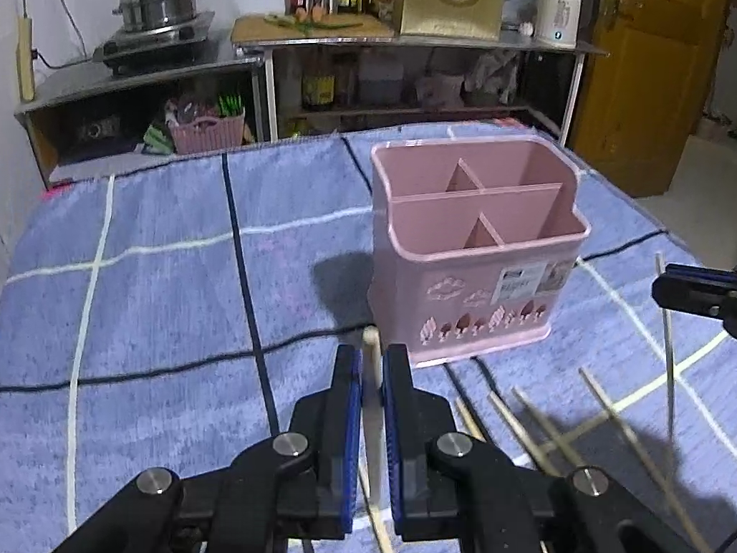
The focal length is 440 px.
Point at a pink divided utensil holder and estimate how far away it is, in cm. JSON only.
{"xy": [480, 232], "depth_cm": 30.8}
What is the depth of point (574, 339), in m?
0.347
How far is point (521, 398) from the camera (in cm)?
30.6
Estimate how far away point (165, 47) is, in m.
0.979
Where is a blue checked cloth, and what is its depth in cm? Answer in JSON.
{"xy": [130, 355], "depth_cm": 31.6}
